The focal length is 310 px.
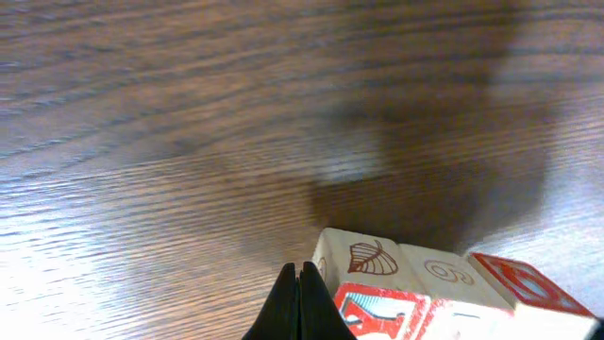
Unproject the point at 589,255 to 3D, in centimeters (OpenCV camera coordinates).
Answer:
(15.7, 4.6, 16.7)

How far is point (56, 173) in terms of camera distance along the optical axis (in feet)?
0.276

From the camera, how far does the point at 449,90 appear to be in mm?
107

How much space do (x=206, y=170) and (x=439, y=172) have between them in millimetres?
86

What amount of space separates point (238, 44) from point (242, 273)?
7.7cm

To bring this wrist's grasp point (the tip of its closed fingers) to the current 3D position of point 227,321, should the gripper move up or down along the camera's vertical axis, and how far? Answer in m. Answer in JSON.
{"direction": "down", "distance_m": 0.025}

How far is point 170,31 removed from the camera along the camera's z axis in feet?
0.259

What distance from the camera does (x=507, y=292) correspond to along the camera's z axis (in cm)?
10.1

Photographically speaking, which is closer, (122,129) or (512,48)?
(122,129)

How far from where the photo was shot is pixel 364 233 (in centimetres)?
12.0

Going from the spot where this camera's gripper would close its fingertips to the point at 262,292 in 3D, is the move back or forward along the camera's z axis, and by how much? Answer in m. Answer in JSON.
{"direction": "forward", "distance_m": 0.022}

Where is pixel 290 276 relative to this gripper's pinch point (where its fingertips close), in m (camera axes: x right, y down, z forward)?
(-0.002, -0.006, -0.013)

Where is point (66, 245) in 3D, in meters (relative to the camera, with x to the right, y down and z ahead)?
(-0.072, 0.022, 0.092)

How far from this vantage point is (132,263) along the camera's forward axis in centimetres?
9.9

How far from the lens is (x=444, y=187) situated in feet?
0.400

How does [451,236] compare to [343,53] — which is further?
[451,236]

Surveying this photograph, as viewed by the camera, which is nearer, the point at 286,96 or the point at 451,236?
the point at 286,96

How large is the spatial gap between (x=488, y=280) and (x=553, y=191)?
66 millimetres

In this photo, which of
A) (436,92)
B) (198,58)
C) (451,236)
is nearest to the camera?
(198,58)

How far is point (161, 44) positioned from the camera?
80 millimetres

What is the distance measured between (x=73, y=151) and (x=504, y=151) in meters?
0.151

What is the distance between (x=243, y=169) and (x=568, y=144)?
13.9 cm

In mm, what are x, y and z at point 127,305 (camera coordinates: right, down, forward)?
(-60, 46, 104)

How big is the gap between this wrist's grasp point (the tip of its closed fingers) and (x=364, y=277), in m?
0.020

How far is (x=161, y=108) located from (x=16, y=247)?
60mm

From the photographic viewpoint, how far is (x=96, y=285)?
99 mm

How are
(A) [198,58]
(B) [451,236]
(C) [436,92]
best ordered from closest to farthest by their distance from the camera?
(A) [198,58], (C) [436,92], (B) [451,236]
